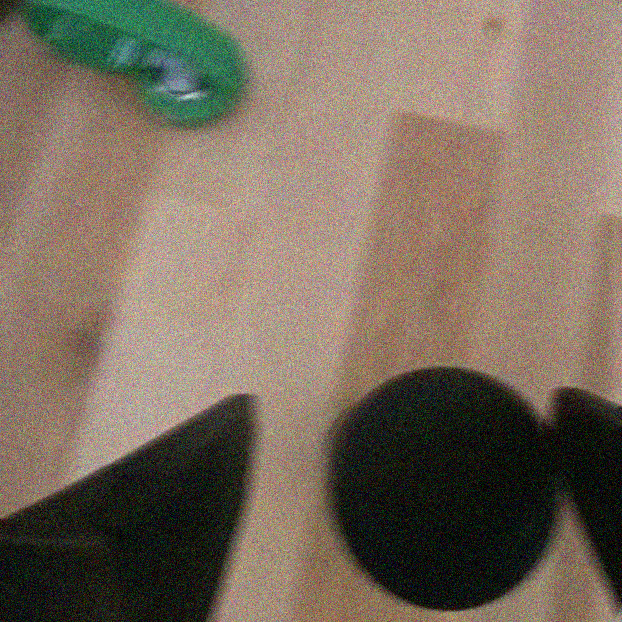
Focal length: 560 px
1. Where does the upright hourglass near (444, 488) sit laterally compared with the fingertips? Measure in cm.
right 0.6
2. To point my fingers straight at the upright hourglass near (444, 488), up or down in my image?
down
